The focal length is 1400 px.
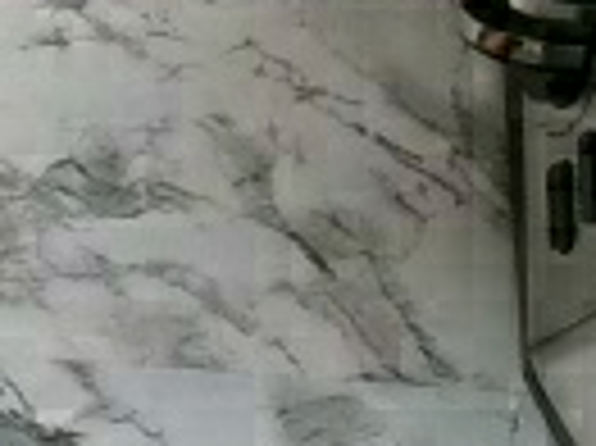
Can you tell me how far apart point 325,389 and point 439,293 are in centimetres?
3.1

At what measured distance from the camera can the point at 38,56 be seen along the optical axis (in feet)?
0.917

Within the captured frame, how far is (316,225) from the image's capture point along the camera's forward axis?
0.281 m

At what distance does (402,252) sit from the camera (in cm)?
28.3

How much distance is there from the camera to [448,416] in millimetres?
275

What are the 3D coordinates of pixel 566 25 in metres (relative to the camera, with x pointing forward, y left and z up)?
(0.231, -0.044, 0.033)

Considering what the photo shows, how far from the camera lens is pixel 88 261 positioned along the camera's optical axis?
27.0cm

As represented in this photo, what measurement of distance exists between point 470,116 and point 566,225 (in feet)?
0.207

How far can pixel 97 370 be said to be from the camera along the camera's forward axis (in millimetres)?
264

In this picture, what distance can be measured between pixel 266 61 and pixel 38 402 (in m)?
0.083

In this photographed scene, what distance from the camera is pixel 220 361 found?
26.9cm

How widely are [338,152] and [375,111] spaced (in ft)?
0.041

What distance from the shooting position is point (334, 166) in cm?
28.5

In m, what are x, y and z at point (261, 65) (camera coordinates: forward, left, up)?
(0.289, 0.008, 0.032)

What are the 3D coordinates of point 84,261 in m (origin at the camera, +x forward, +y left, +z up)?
(0.270, 0.041, -0.007)

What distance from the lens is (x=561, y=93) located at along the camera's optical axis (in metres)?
0.240

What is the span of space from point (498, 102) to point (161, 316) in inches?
3.37

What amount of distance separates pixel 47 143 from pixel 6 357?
0.043m
